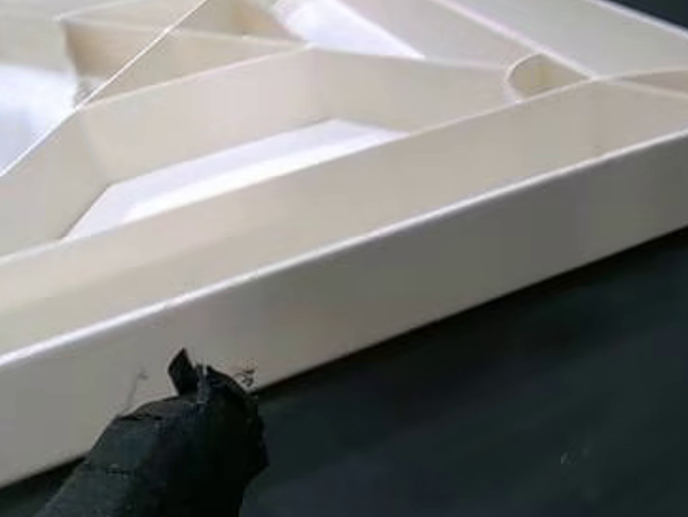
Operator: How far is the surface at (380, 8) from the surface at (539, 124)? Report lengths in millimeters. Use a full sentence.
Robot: The distance of the surface at (380, 8) from the surface at (539, 124) is about 200 mm.
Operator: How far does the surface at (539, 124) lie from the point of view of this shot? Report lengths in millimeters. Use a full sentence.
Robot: In camera coordinates, the surface at (539, 124) has a depth of 249 mm.
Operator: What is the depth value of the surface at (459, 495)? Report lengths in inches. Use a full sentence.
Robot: In this image, the depth of the surface at (459, 495) is roughly 6 in.
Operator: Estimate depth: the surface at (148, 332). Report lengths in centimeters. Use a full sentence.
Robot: The estimated depth of the surface at (148, 332) from the camera is 19 cm.
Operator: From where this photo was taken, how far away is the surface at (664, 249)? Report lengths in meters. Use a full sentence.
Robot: The distance from the camera to the surface at (664, 249) is 0.22 m.
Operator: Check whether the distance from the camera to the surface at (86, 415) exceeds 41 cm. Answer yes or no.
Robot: No.
